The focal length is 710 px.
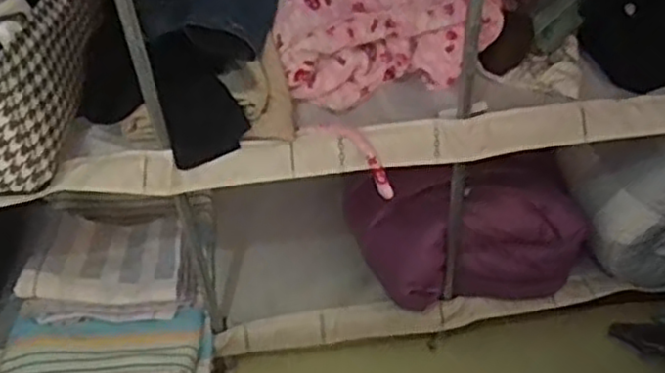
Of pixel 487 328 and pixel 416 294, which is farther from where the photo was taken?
pixel 487 328

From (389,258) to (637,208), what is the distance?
1.305 feet

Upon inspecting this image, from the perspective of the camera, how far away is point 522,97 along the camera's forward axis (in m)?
1.024

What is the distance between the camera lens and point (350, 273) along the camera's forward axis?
1283 millimetres

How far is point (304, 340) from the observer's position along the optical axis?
1232mm

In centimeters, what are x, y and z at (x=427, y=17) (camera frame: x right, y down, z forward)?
(13.6, -24.2, 101.1)

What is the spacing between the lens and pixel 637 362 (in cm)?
129.7

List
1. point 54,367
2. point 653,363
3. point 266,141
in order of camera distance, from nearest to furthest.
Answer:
1. point 266,141
2. point 54,367
3. point 653,363

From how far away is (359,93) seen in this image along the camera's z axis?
1.029 meters

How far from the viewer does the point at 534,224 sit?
1.112 meters

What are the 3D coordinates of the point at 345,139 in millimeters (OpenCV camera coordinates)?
(18, -63, 950)

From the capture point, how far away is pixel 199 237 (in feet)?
4.379

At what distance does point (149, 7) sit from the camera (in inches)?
38.98

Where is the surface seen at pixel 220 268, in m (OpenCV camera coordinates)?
(-0.208, 0.151, 1.317)

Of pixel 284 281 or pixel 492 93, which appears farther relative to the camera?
pixel 284 281

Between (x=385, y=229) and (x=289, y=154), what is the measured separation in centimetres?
28.4

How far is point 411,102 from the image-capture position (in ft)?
3.408

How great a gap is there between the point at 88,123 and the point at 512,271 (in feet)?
2.300

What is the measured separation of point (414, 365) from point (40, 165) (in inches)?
30.25

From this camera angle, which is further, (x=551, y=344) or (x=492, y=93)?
(x=551, y=344)

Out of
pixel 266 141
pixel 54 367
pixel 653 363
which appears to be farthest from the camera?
pixel 653 363

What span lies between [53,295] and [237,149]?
460 mm

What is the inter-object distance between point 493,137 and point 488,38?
0.494 ft
